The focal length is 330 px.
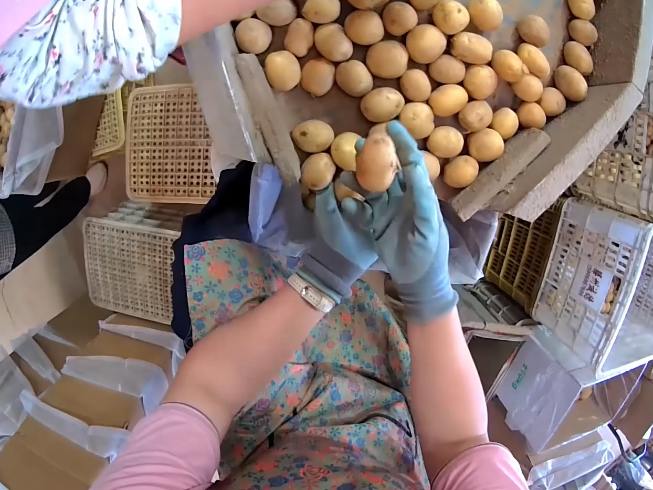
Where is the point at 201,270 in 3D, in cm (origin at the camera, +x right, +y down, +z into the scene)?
(-15.7, 3.3, 38.7)

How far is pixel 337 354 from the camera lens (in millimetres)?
607

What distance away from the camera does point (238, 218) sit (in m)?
0.536

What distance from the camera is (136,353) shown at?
0.809 m

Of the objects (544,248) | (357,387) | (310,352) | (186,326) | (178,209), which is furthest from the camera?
(178,209)

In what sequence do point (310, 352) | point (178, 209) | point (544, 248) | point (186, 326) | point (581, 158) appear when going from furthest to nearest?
point (178, 209), point (544, 248), point (310, 352), point (186, 326), point (581, 158)

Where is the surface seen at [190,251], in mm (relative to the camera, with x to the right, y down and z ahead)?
(-170, 9, 383)

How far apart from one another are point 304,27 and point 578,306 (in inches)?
30.54

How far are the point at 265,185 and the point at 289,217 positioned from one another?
0.152 meters

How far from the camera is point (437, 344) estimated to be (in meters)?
0.332

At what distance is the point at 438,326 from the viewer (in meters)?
0.329

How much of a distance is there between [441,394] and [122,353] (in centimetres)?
87.0

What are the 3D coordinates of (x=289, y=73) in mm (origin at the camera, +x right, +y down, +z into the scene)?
(-43, -195, 333)

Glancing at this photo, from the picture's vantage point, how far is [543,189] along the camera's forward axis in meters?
0.313

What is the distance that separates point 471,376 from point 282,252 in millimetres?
357

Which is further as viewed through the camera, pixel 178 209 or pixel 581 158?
pixel 178 209

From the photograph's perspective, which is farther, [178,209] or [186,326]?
[178,209]

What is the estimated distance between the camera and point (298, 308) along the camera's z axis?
384mm

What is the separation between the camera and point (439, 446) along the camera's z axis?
1.078ft

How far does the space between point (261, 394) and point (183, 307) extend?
6.34 inches

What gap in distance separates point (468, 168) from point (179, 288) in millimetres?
408

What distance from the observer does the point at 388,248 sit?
342 mm
